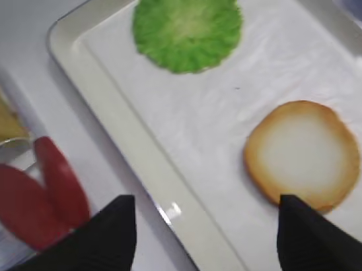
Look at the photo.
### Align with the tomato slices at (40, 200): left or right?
Left

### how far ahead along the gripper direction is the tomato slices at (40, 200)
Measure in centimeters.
13.7 centimeters

